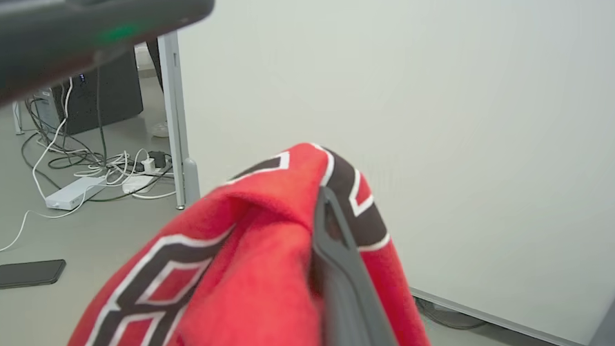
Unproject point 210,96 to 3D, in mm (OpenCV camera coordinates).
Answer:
(-223, -176, 782)

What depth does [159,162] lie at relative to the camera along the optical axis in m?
1.36

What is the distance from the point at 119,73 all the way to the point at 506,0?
2046mm

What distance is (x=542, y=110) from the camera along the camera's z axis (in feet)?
1.63

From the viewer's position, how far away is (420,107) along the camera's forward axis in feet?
1.89

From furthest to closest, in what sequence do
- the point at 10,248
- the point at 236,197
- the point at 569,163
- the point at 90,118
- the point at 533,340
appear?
the point at 90,118, the point at 10,248, the point at 533,340, the point at 569,163, the point at 236,197

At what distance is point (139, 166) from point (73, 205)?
0.971 ft

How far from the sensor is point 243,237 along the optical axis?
0.261 feet

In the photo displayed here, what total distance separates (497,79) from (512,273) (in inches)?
13.84

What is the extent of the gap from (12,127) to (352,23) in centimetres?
207.3

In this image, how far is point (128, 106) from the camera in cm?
210.5

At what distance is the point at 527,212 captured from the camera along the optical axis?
0.56m

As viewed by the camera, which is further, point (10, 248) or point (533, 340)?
point (10, 248)

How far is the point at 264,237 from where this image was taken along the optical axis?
0.239 ft

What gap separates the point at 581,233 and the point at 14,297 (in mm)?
1152

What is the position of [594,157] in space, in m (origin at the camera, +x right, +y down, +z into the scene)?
(0.427, -0.024, 0.485)

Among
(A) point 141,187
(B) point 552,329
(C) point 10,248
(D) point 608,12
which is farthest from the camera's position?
(A) point 141,187

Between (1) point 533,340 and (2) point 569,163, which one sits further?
(1) point 533,340

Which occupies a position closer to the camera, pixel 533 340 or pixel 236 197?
pixel 236 197

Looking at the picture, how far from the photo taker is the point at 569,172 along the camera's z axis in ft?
1.67

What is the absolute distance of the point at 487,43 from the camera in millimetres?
499

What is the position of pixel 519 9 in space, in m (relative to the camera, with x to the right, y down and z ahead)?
(0.298, -0.231, 0.466)

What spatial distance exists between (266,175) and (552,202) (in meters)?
0.61
